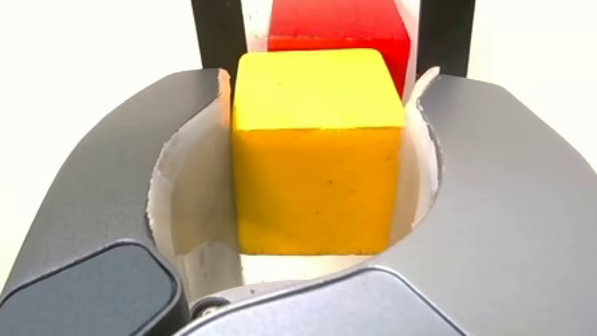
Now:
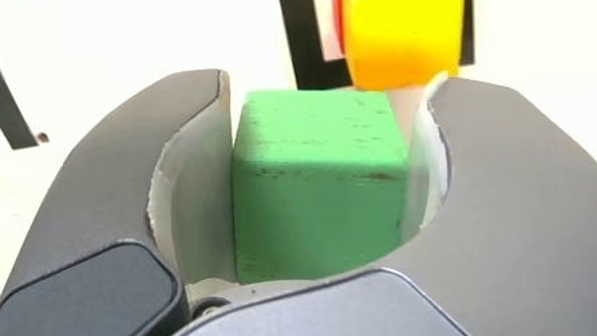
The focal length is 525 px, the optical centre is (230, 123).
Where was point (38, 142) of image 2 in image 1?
out of view
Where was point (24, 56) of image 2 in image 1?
out of view
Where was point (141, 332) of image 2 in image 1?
on the gripper
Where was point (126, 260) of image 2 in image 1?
on the gripper
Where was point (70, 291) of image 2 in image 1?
on the gripper
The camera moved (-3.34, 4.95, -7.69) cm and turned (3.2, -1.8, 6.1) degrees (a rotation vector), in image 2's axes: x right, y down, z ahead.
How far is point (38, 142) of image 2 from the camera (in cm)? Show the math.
Match in image 1: out of view, so can't triangulate
Depth by eye ≈ 33.5 cm
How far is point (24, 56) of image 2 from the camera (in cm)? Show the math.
Match in image 1: out of view, so can't triangulate
Depth by eye ≈ 30.5 cm
